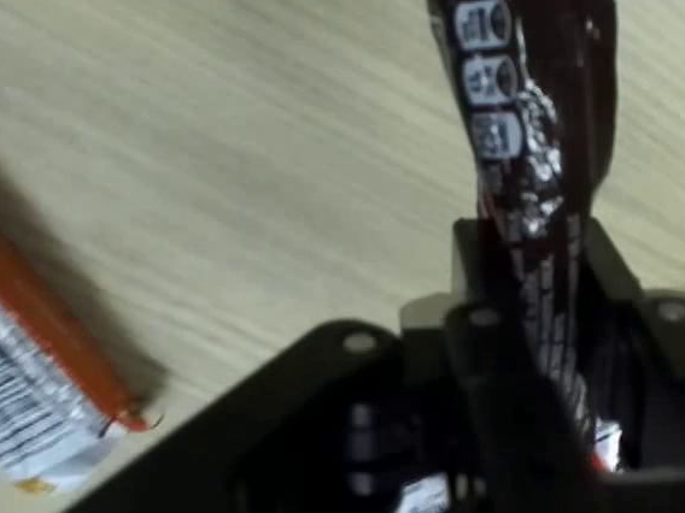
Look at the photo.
**Where along the depth axis is the dark brown wrapped bar seen at <539, 47>, counting from the camera?
(a) 4.9 in
(b) 8.5 in**
a

**I want to know how far the spot at pixel <661, 184> is from the camera.
(a) 10.2 in
(b) 4.9 in**
a

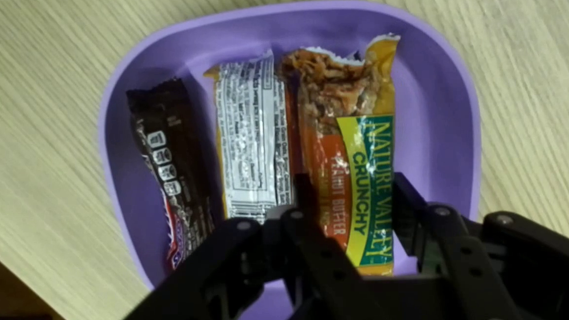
**Where along the depth axis is the dark-wrapped bar seen at <174, 166>, counting from the camera?
(a) 10.3 in
(b) 7.0 in**
b

**I want to know how far the Nature Valley granola bar seen at <351, 147> is from the camera.
(a) 0.8 in
(b) 5.7 in
(c) 1.5 in
(d) 2.9 in**
b

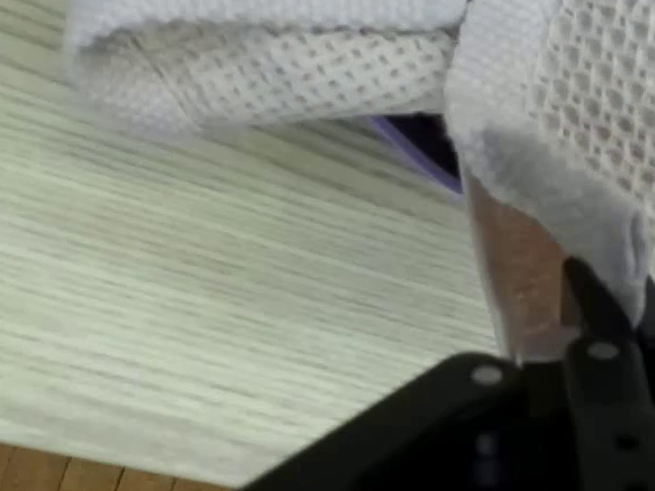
**Where along the depth axis is the spot at pixel <137, 73>, counting from the camera?
(a) 7.6 in
(b) 3.5 in**
a

**I want to know how far the spot at pixel <22, 29> is from the camera.
(a) 9.0 in
(b) 5.3 in
(c) 3.1 in**
a

